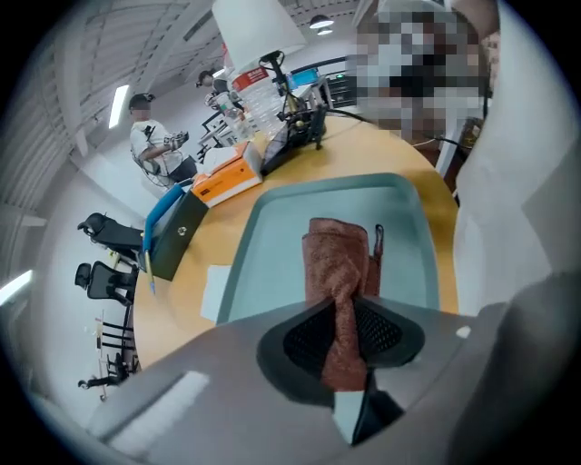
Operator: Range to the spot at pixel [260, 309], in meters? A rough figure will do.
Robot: 0.15m
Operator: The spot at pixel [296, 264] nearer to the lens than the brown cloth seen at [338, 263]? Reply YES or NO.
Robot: NO
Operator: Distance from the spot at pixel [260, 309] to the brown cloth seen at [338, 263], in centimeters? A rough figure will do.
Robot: 11cm
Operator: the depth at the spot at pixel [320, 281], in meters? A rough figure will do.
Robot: 0.12m
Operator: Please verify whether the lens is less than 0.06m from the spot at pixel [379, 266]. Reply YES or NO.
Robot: NO
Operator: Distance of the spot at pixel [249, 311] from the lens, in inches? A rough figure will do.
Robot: 6in
